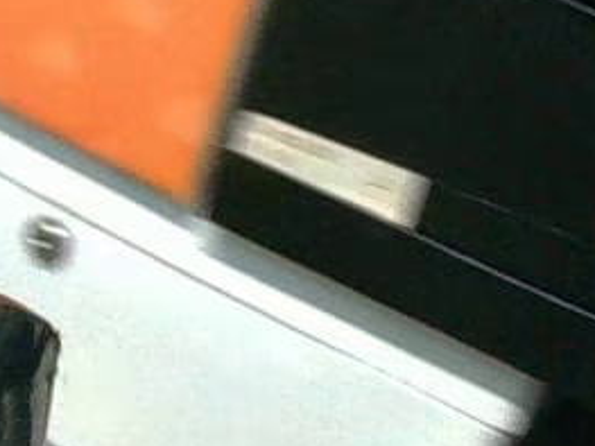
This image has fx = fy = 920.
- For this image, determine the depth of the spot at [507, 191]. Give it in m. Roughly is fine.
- Depth: 0.31 metres.
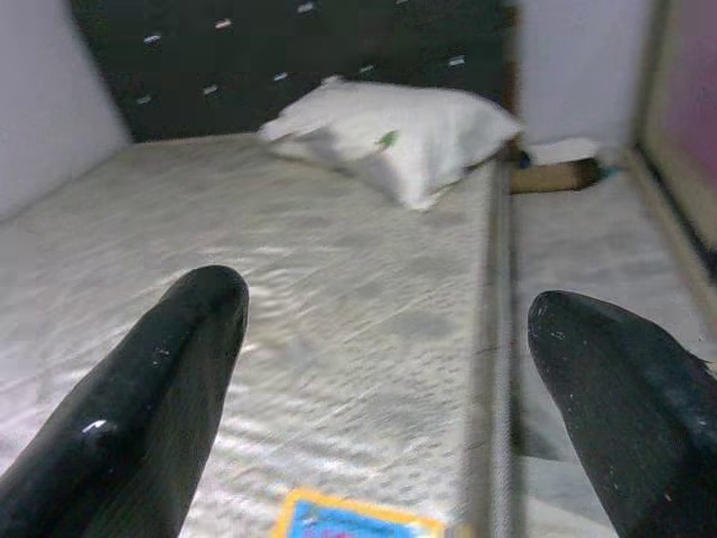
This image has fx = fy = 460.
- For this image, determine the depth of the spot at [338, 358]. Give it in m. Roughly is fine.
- Depth: 0.64 metres.
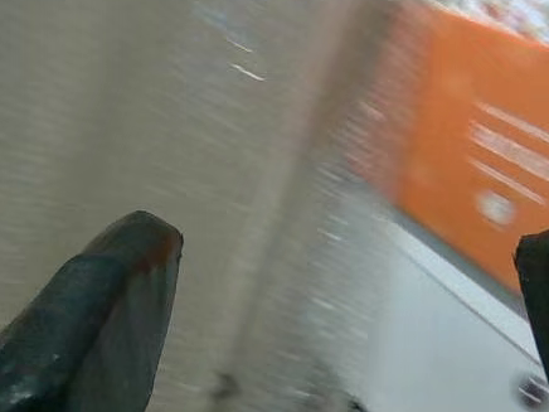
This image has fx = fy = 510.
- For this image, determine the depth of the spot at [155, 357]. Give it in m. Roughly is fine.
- Depth: 0.09 metres.
